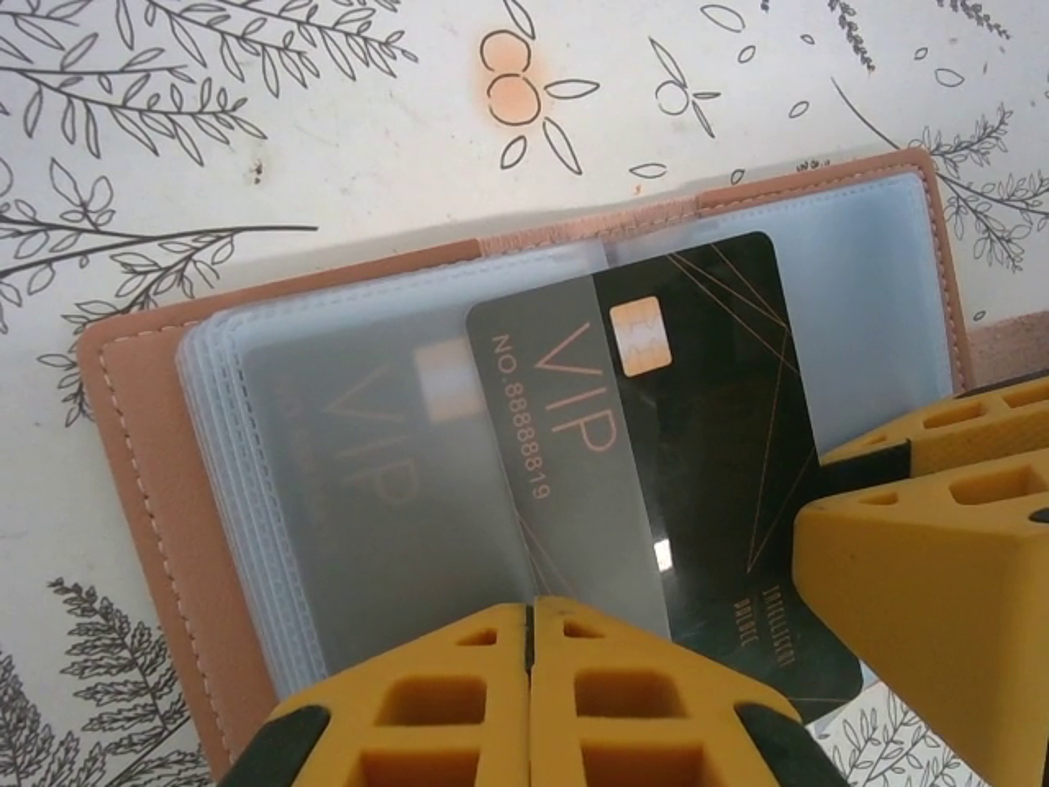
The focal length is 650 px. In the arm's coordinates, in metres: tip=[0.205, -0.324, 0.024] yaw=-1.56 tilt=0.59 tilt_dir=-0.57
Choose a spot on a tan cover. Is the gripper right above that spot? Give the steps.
Tan cover: pixel (125, 353)
Where the gripper would land: (498, 605)
Offset right in the picture ≈ -0.055 m
Offset up in the picture ≈ 0.042 m
Picture right, in the arm's axes = (cos(yaw), sin(yaw)) = (cos(-1.56), sin(-1.56)) = (0.011, -1.000)
Picture up, in the arm's axes = (-sin(yaw), cos(yaw)) = (1.000, 0.011)
Move = offset right × picture right + offset up × picture up = -0.055 × (0.011, -1.000) + 0.042 × (1.000, 0.011) = (0.041, 0.055) m
Goal = tip + move = (0.205, -0.324) + (0.041, 0.055) = (0.246, -0.269) m
Distance to move = √(0.041² + 0.055²) = 0.069 m
Lined up (within 0.02 m)? 0.069 ≥ 0.02, so no
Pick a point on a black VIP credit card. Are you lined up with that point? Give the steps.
Black VIP credit card: pixel (643, 381)
Where the gripper would land: (498, 605)
Offset right in the picture ≈ 0.018 m
Offset up in the picture ≈ 0.036 m
Picture right, in the arm's axes = (cos(yaw), sin(yaw)) = (cos(-1.56), sin(-1.56)) = (0.011, -1.000)
Picture up, in the arm's axes = (-sin(yaw), cos(yaw)) = (1.000, 0.011)
Move = offset right × picture right + offset up × picture up = 0.018 × (0.011, -1.000) + 0.036 × (1.000, 0.011) = (0.036, -0.018) m
Goal = tip + move = (0.205, -0.324) + (0.036, -0.018) = (0.241, -0.342) m
Distance to move = √(0.036² + (-0.018)²) = 0.040 m
Lined up (within 0.02 m)? 0.040 ≥ 0.02, so no
